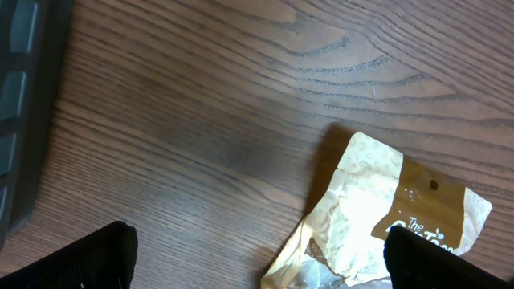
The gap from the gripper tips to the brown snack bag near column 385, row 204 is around 0.12 m.
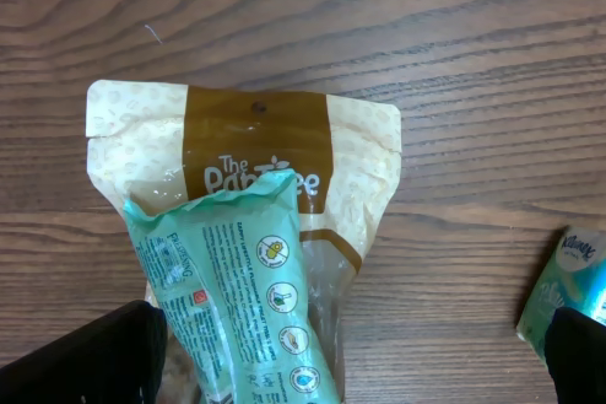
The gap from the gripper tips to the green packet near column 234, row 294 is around 0.08 m.
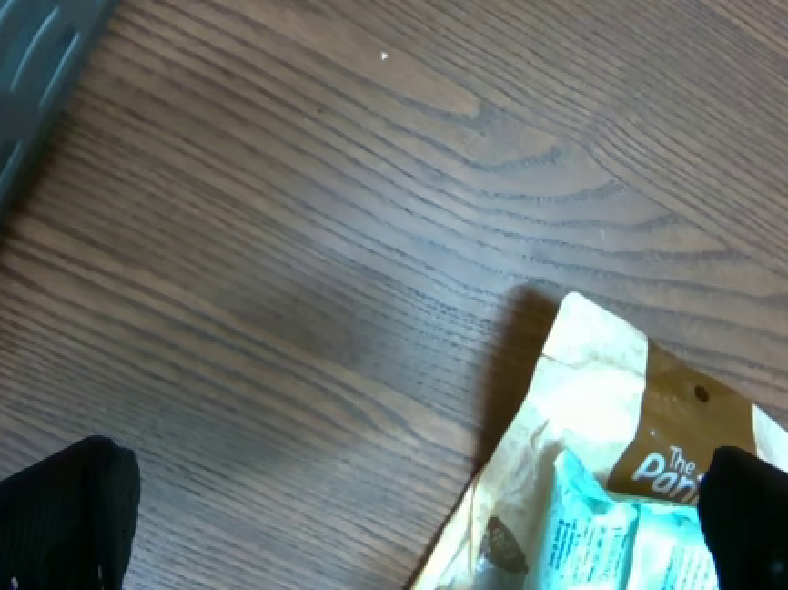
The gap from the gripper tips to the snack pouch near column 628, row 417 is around 0.15 m.
